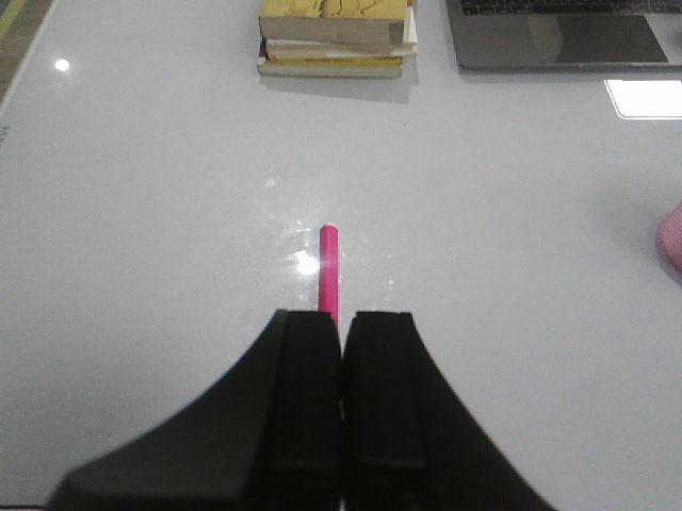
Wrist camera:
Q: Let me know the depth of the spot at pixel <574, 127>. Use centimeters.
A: 51.4 cm
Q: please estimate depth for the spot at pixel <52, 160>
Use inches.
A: 19.4 in
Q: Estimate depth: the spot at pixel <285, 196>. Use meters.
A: 0.470 m
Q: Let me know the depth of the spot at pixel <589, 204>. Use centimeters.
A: 46.2 cm
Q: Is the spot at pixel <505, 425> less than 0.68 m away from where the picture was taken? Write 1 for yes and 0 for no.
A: 1
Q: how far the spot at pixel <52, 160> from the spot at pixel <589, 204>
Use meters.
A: 0.491 m
